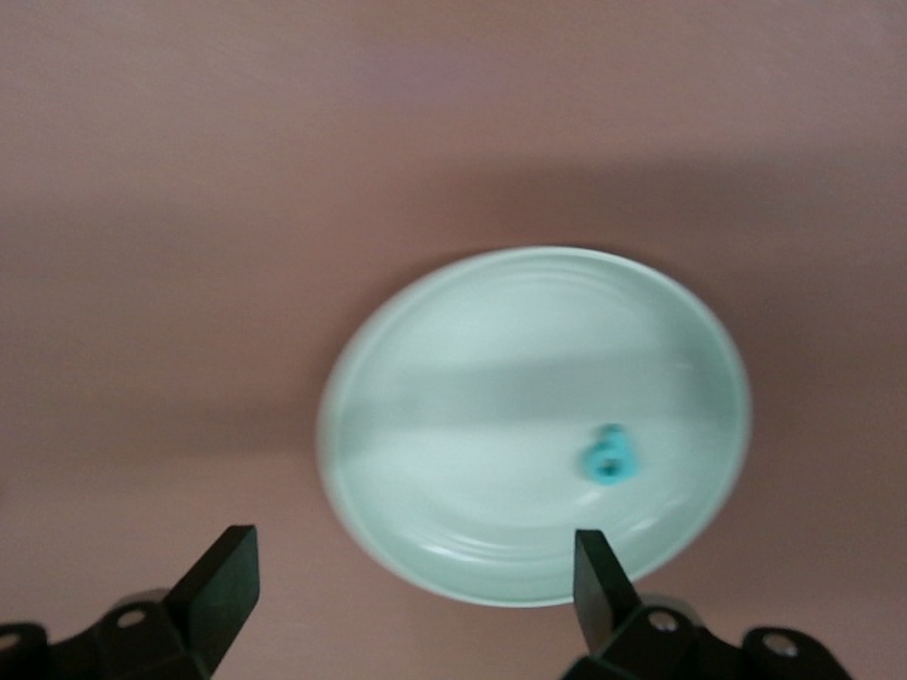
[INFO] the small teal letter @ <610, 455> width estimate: 2.9 centimeters.
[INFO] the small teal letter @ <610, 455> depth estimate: 28.1 centimeters.
